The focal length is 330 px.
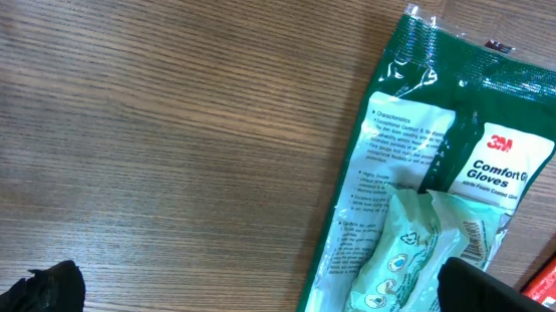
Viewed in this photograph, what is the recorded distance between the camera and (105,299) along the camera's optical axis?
0.198 metres

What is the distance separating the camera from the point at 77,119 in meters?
0.165

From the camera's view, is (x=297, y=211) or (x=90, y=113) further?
(x=297, y=211)

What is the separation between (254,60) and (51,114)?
0.353ft

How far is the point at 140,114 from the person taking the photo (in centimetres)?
17.0

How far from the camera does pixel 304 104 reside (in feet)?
0.600

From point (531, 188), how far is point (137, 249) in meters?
0.264

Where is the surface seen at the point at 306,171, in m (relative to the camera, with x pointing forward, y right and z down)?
(0.195, 0.017, 0.009)

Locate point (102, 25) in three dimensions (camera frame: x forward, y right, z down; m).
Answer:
(0.154, -0.084, -0.063)

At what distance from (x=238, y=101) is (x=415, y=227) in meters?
0.116

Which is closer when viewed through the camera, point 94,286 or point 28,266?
point 94,286

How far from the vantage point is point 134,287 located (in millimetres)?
201

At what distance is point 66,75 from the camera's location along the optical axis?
0.158 meters

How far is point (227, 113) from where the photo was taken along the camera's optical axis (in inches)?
6.97

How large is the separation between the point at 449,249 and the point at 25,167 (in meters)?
0.235

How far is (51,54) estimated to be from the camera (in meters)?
0.154

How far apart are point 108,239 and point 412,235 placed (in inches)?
6.81

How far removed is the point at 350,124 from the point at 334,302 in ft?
0.369

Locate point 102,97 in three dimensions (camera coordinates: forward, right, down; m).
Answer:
(0.164, -0.090, -0.030)

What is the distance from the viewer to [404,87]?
0.181 m

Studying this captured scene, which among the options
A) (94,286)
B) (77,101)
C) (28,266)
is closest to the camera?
(94,286)

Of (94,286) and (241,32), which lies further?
(241,32)

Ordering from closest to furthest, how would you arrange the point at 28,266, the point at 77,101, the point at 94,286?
the point at 94,286 → the point at 77,101 → the point at 28,266
